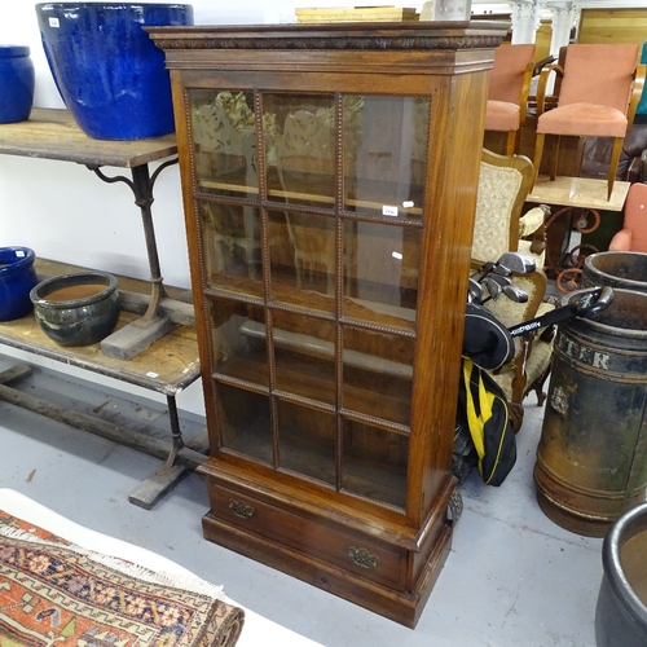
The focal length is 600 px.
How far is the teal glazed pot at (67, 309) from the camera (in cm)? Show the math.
Edge pixels: (32, 309), (120, 309)
True size: about 27.6 cm
Size in the image = 120 - 32 = 88 px
Depth = focal length * true size / size in the image = 600 * 27.6 / 88 = 188.2 cm
